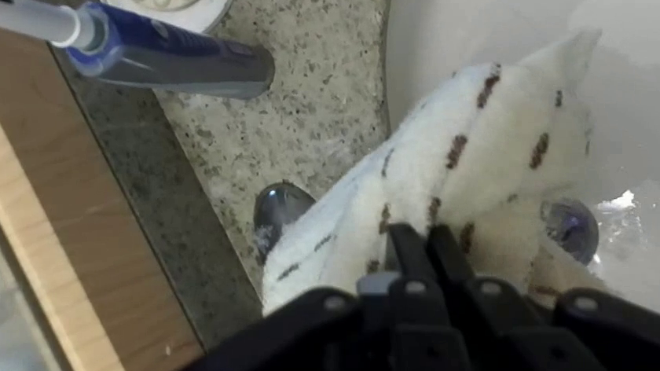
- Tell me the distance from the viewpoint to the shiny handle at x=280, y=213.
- roughly 34.1 cm
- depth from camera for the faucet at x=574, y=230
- roughly 25.0 cm
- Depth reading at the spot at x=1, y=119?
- roughly 22.6 cm
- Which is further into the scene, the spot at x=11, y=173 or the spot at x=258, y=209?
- the spot at x=258, y=209
